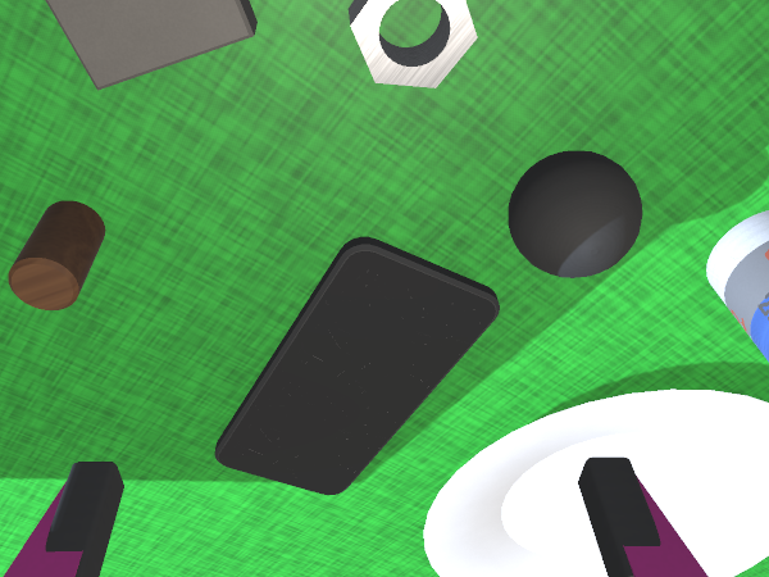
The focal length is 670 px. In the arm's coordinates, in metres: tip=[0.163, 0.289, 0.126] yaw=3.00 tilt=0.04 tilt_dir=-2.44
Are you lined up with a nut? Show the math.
Nut: at (431, 51)
Going straight down, the gripper lands at: (334, 131)
Gap right in the image ~ 0.029 m
Gap up in the image ~ 0.030 m
Image right, in the arm's axes = (cos(yaw), sin(yaw)) = (cos(3.00), sin(3.00)) = (-0.990, 0.141)
Image up, in the arm's axes = (-sin(yaw), cos(yaw)) = (-0.141, -0.990)
Move = gap right * image right + gap up * image up = 0.029 * (-0.990, 0.141) + 0.030 * (-0.141, -0.990) = (-0.033, -0.026) m
Goal = tip + move = (0.163, 0.289) + (-0.033, -0.026) = (0.130, 0.263) m
Length of the move = sqrt((-0.033)**2 + (-0.026)**2) = 0.042 m
Lined up (within 0.02 m)? 0.042 >= 0.02, so no
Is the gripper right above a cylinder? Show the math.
Cylinder: at (58, 257)
Going straight down, the gripper lands at: (334, 131)
Gap right in the image ~ -0.090 m
Gap up in the image ~ -0.026 m
Image right, in the arm's axes = (cos(yaw), sin(yaw)) = (cos(3.00), sin(3.00)) = (-0.990, 0.141)
Image up, in the arm's axes = (-sin(yaw), cos(yaw)) = (-0.141, -0.990)
Move = gap right * image right + gap up * image up = -0.090 * (-0.990, 0.141) + (-0.026) * (-0.141, -0.990) = (0.093, 0.013) m
Goal = tip + move = (0.163, 0.289) + (0.093, 0.013) = (0.256, 0.302) m
Length of the move = sqrt(0.093**2 + 0.013**2) = 0.094 m
Lined up (within 0.02 m)? 0.094 >= 0.02, so no
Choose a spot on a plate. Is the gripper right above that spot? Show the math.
Plate: at (681, 454)
Going straight down, the gripper lands at: (334, 131)
Gap right in the image ~ 0.172 m
Gap up in the image ~ -0.179 m
Image right, in the arm's axes = (cos(yaw), sin(yaw)) = (cos(3.00), sin(3.00)) = (-0.990, 0.141)
Image up, in the arm's axes = (-sin(yaw), cos(yaw)) = (-0.141, -0.990)
Move = gap right * image right + gap up * image up = 0.172 * (-0.990, 0.141) + (-0.179) * (-0.141, -0.990) = (-0.145, 0.201) m
Goal = tip + move = (0.163, 0.289) + (-0.145, 0.201) = (0.018, 0.490) m
Length of the move = sqrt((-0.145)**2 + 0.201**2) = 0.248 m
Lined up (within 0.02 m)? 0.248 >= 0.02, so no
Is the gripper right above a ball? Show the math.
Ball: at (574, 213)
Going straight down, the gripper lands at: (334, 131)
Gap right in the image ~ 0.072 m
Gap up in the image ~ -0.010 m
Image right, in the arm's axes = (cos(yaw), sin(yaw)) = (cos(3.00), sin(3.00)) = (-0.990, 0.141)
Image up, in the arm's axes = (-sin(yaw), cos(yaw)) = (-0.141, -0.990)
Move = gap right * image right + gap up * image up = 0.072 * (-0.990, 0.141) + (-0.010) * (-0.141, -0.990) = (-0.070, 0.020) m
Goal = tip + move = (0.163, 0.289) + (-0.070, 0.020) = (0.093, 0.309) m
Length of the move = sqrt((-0.070)**2 + 0.020**2) = 0.073 m
Lined up (within 0.02 m)? 0.073 >= 0.02, so no
